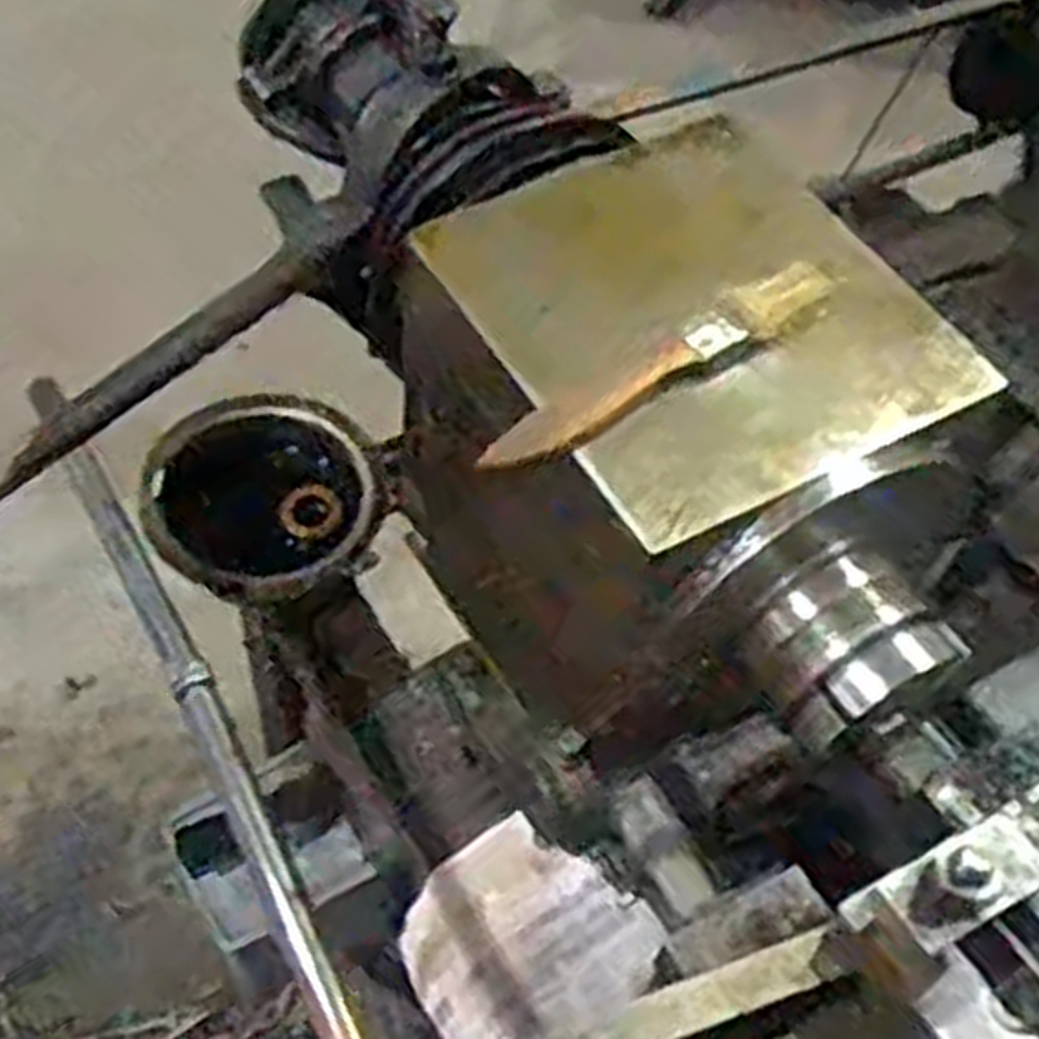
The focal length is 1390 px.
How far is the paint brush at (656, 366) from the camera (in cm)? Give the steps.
Edges: (475, 466), (830, 275)
Physical span parallel to the image plane ≈ 14.2 cm
Apparent span = √((830 - 475)² + (466 - 275)²) = 403 px
Depth = focal length · physical span / apparent span = 1390 · 14.2 / 403 = 49.0 cm
